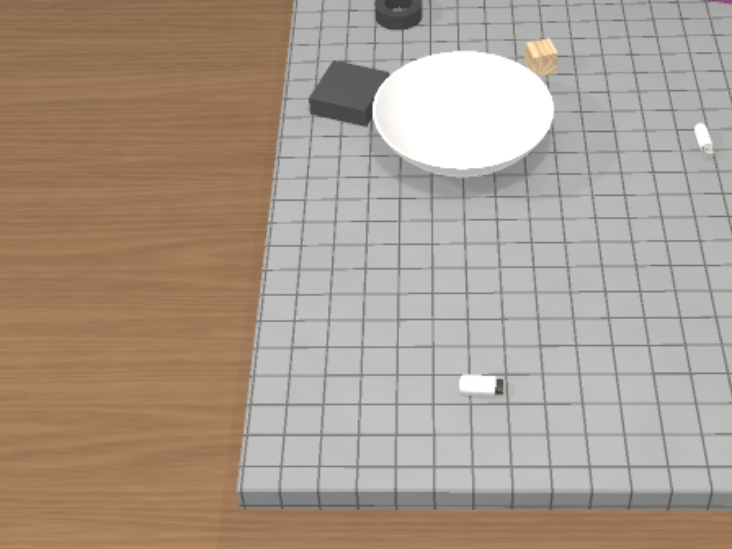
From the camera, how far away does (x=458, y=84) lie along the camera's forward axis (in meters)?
1.34

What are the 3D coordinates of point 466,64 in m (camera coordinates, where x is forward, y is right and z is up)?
(1.332, 0.105, 0.220)

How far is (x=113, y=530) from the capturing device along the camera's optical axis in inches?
71.59

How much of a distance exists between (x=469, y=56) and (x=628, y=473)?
0.50 m

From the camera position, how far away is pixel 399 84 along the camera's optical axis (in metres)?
1.31

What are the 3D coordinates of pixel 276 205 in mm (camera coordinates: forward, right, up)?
(1257, -88, 69)

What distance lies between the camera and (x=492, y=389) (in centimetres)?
108.1

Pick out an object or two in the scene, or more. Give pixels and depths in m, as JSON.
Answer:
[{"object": "plug", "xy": [481, 386], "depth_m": 1.084}, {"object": "bowl", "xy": [463, 113], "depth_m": 1.329}]

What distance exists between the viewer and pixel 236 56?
2540 mm

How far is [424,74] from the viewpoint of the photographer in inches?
52.31

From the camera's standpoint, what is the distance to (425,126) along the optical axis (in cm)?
131.8

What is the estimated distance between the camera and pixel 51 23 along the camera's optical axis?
8.683ft
